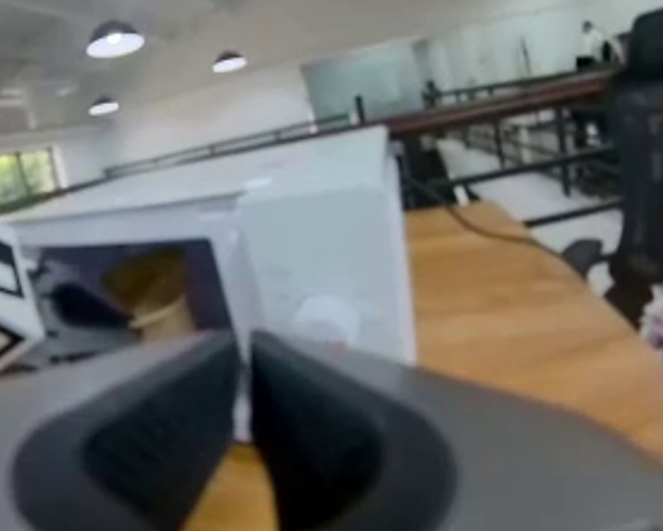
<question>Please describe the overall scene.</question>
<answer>A gripper with dark jaws is positioned in front of a white microwave that stands on a wooden surface, with a tan container visible inside it. Behind it are a railing, an office chair and a bright room with white walls. Several round lamps hang from the ceiling, and a window is visible at the left.</answer>
<question>Which is at a greater distance from the camera, pixel (x=349, y=34) or the microwave at (x=291, y=236)? Use a full sentence.</question>
<answer>Measured from the camera, the farther of pixel (x=349, y=34) and the microwave at (x=291, y=236) is pixel (x=349, y=34).</answer>
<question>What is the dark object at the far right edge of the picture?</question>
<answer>It is a black office chair.</answer>
<question>Does the camera see pixel (x=443, y=260) from a shorter distance than pixel (x=284, y=179)? (yes/no)</question>
<answer>No</answer>
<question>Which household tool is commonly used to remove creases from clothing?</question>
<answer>A clothes iron.</answer>
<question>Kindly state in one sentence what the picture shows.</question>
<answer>The picture shows a gripper facing an open white microwave on a wooden table in a bright, office-like room.</answer>
